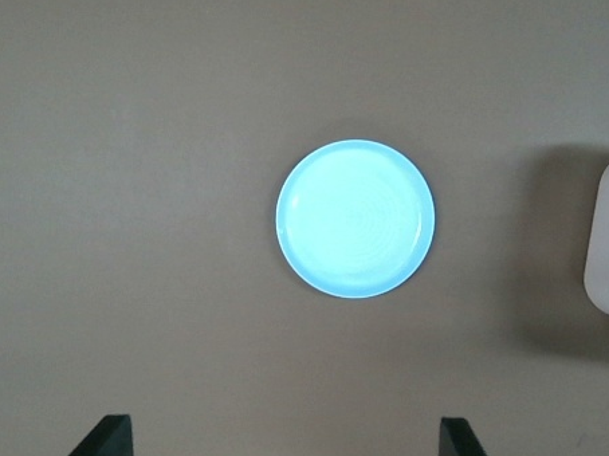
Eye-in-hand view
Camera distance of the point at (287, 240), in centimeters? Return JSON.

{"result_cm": 62.2}

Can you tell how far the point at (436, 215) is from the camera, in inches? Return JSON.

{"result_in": 24.6}

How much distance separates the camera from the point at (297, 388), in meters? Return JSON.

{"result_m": 0.634}

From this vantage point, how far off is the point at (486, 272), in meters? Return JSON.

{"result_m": 0.622}

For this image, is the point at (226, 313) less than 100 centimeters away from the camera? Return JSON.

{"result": true}

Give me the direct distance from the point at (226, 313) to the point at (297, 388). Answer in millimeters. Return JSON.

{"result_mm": 128}

